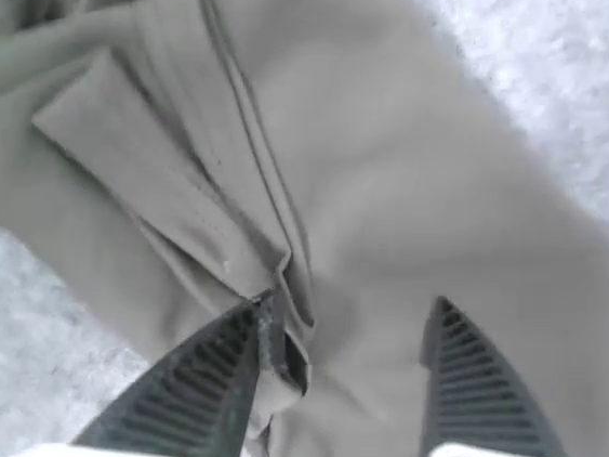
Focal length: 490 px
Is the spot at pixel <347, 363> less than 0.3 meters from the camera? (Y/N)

Y.

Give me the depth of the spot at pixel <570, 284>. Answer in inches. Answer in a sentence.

From where the picture was taken, the spot at pixel <570, 284> is about 6.8 inches away.

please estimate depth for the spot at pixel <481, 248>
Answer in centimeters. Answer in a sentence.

From the lens, the spot at pixel <481, 248> is about 16.5 centimeters away.

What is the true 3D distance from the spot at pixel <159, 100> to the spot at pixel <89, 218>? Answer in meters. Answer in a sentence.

Measured point to point, the spot at pixel <159, 100> and the spot at pixel <89, 218> are 0.042 meters apart.

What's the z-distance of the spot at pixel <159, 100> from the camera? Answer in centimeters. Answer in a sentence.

Measured from the camera, the spot at pixel <159, 100> is 14.6 centimeters away.

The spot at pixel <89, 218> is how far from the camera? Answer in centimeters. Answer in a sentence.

The spot at pixel <89, 218> is at a depth of 15.2 centimeters.

